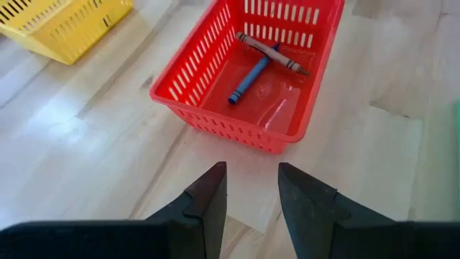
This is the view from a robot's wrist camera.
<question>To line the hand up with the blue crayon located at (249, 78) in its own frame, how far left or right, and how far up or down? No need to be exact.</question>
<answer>The gripper should go 0.01 meters right and 0.03 meters up.</answer>
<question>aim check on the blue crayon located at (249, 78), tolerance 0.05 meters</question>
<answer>Yes.</answer>
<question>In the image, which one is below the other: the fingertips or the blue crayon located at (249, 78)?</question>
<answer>In the image, the fingertips are below the blue crayon located at (249, 78).</answer>
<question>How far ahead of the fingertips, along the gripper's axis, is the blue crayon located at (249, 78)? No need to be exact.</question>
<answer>Something like 0.13 meters.</answer>
